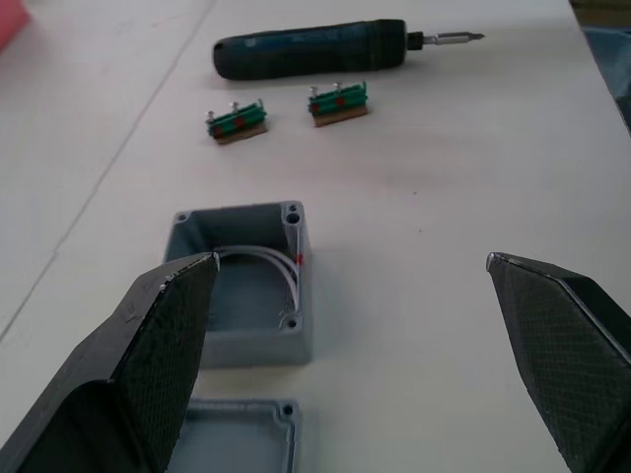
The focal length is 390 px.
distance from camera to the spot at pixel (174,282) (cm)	7.5
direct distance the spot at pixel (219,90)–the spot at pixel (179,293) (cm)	32.6
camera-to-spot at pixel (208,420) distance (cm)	18.4
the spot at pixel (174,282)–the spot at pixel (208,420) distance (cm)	13.6
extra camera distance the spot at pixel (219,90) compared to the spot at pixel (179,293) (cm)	28.5
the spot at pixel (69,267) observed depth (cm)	26.3
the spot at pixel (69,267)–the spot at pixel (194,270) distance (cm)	22.7
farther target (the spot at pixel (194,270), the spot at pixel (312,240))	spot at pixel (312,240)
